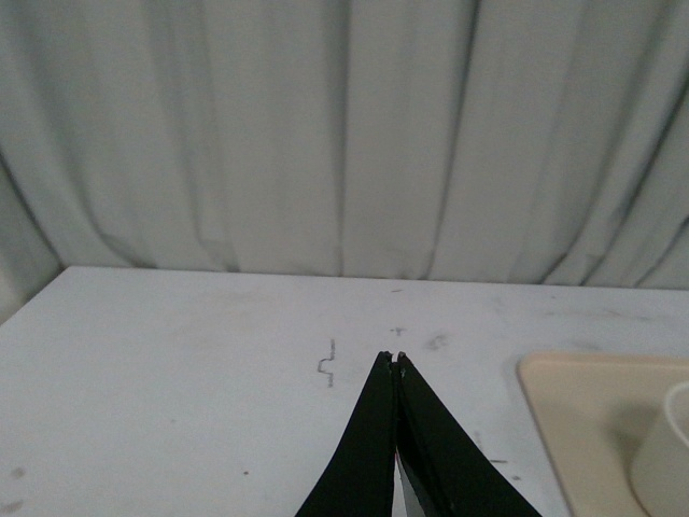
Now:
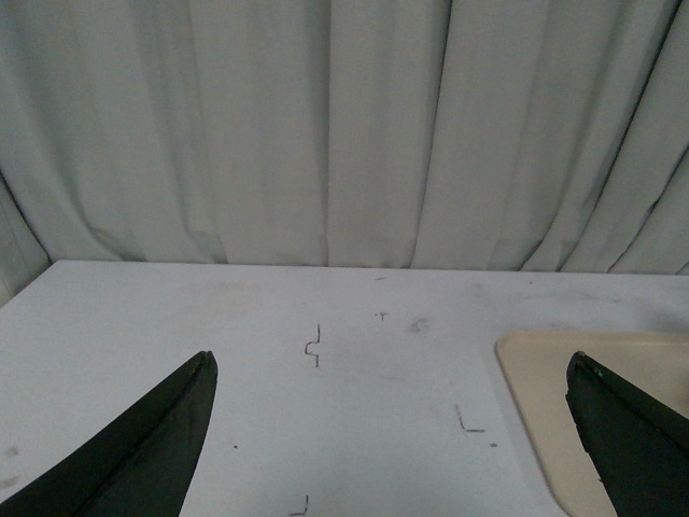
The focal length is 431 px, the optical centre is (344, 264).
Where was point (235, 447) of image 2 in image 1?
[245, 473]
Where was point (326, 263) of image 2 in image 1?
[341, 273]
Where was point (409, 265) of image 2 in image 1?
[427, 277]
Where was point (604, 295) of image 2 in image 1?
[631, 312]
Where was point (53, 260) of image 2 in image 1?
[64, 266]
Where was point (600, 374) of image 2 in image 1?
on the gripper
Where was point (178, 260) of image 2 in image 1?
[189, 267]
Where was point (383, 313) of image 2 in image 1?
[399, 329]
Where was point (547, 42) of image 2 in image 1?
[580, 48]
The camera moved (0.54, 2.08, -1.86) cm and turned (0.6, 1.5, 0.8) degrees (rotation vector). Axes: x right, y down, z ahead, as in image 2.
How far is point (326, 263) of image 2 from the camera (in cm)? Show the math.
In image 1: (341, 273)
Lens distortion: small
With the camera's turn undone = (341, 273) rotated by (-0.6, -1.5, -0.8) degrees = (330, 278)
Parallax in y = 278 − 263 = 15 px
Pixels from centre = 278 − 264 = 14 px
Depth = (focal length × move down − pixels from centre × move ahead) / parallax = (431 × 2.08 − 14 × (-1.86)) / 15 = (896.48 − (-26.04)) / 15 = 922.52 / 15 = 61.5 cm
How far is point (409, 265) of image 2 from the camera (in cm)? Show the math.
In image 1: (427, 277)
Lens distortion: small
With the camera's turn undone = (427, 277) rotated by (-0.6, -1.5, -0.8) degrees = (416, 280)
Parallax in y = 280 − 265 = 15 px
Pixels from centre = 280 − 264 = 16 px
Depth = (focal length × move down − pixels from centre × move ahead) / parallax = (431 × 2.08 − 16 × (-1.86)) / 15 = (896.48 − (-29.76)) / 15 = 926.24 / 15 = 61.7 cm
